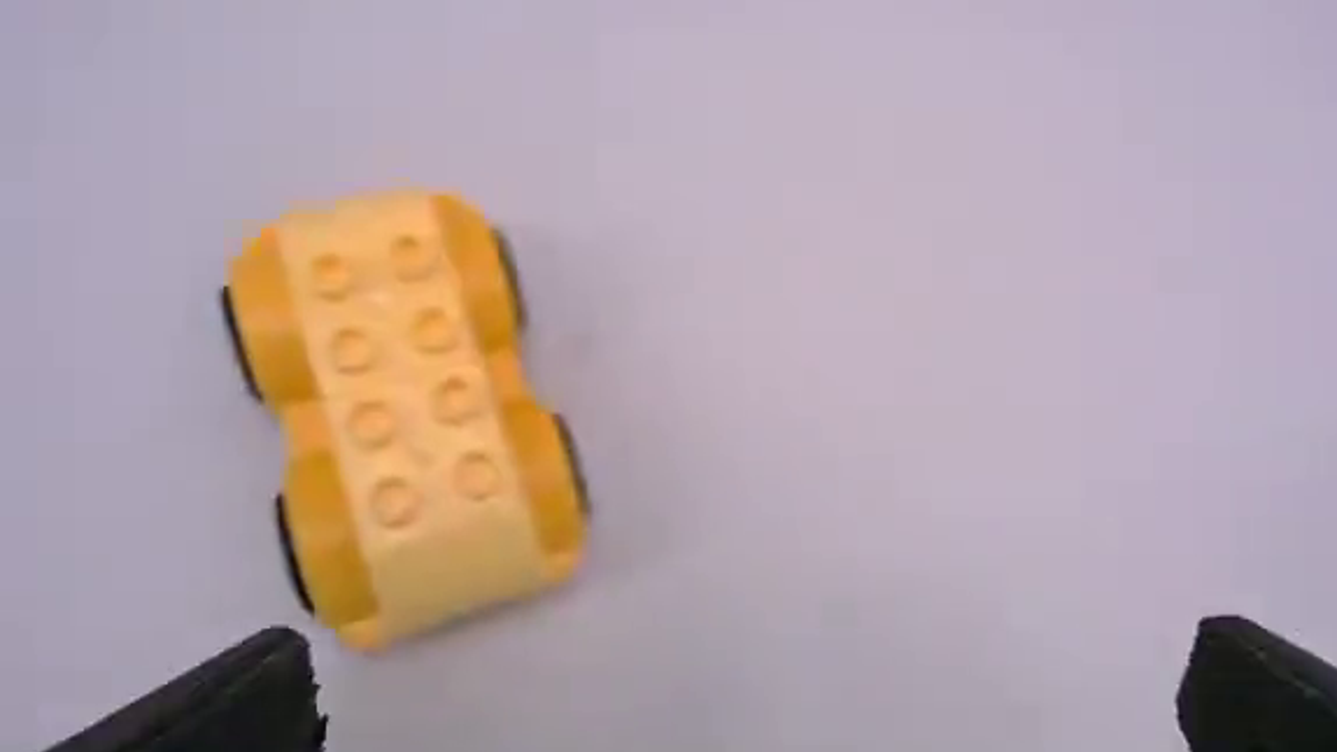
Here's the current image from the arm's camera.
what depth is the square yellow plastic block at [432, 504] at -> Approx. 17.8cm.
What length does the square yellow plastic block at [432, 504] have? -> Approx. 9.0cm.
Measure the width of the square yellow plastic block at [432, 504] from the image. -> Approx. 5.0cm.
